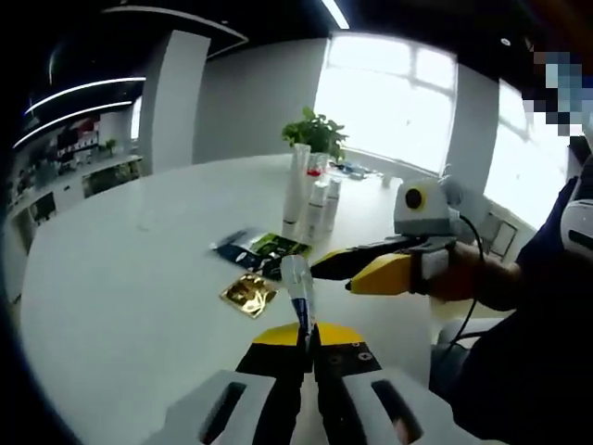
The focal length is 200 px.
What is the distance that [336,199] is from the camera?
41.3 centimetres

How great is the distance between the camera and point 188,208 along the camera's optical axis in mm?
454

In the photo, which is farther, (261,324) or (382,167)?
(382,167)

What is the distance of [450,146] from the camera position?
1.644 m

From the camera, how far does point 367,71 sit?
168.0cm

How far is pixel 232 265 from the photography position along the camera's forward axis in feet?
0.972

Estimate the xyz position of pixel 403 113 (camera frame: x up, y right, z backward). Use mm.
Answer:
(1397, 1135, -1759)

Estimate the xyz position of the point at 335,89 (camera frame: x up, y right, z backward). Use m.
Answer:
(1.775, 0.370, -1.918)

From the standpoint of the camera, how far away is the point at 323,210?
0.360m

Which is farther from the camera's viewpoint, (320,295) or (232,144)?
(232,144)

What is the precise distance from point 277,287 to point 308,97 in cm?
244.2

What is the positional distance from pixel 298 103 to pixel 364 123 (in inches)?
33.36

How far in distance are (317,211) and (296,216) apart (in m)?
0.048

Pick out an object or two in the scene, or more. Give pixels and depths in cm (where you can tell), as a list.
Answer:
- shiny gold sachet (246,294): 25.0 cm
- white table (120,269)

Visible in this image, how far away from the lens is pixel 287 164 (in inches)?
47.37

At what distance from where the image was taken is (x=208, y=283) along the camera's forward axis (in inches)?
9.94

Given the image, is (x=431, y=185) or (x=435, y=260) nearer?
(x=435, y=260)

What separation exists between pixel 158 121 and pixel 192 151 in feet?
2.367
